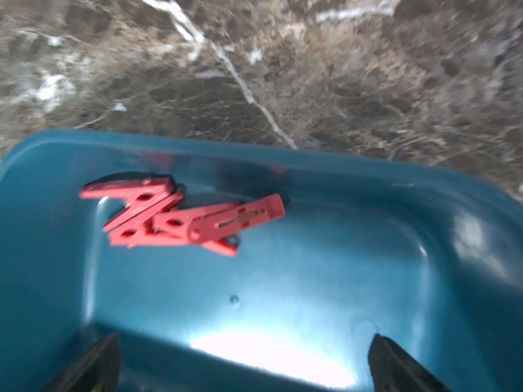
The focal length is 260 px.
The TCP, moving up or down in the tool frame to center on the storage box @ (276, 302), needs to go 1.4 inches down.
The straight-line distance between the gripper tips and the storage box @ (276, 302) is 2.7 inches.
